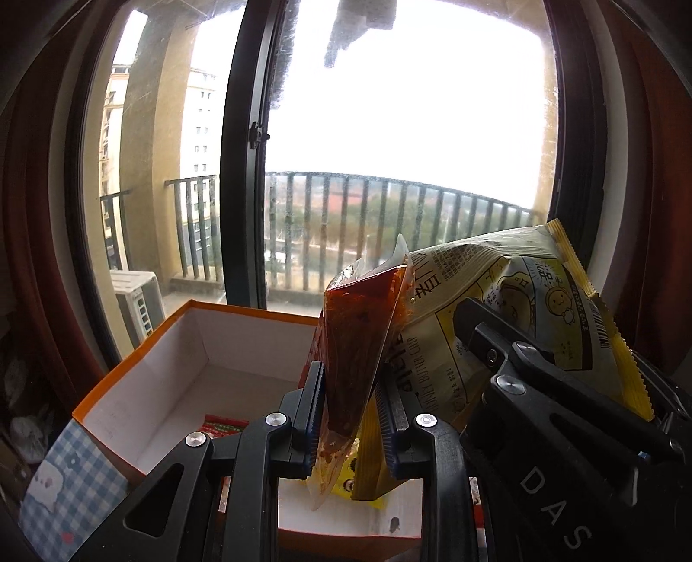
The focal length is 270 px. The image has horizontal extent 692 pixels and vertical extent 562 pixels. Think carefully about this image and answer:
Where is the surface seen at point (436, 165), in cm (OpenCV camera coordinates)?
(18.7, -29.2, 49.8)

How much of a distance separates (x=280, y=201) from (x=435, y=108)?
40.4cm

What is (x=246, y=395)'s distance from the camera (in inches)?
12.26

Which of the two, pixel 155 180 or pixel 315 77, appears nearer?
pixel 315 77

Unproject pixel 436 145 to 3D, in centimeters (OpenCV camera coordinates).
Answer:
(18.6, -33.1, 47.7)

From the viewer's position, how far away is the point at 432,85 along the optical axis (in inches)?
16.04

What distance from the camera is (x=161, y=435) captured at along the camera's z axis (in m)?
0.224

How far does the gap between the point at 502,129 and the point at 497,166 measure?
3.73 inches

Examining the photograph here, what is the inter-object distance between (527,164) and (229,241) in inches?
27.86

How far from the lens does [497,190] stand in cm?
50.3

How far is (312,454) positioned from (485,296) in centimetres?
9.6

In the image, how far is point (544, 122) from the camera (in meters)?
0.397

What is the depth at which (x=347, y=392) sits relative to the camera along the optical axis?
0.331 ft

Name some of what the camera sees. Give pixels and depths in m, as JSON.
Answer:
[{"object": "box", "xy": [143, 359], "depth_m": 0.215}, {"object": "red pouch", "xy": [359, 342], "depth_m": 0.101}]

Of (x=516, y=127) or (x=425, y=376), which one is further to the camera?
(x=516, y=127)

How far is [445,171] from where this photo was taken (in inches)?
19.76

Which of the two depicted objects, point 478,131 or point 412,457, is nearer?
point 412,457

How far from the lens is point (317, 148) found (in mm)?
501
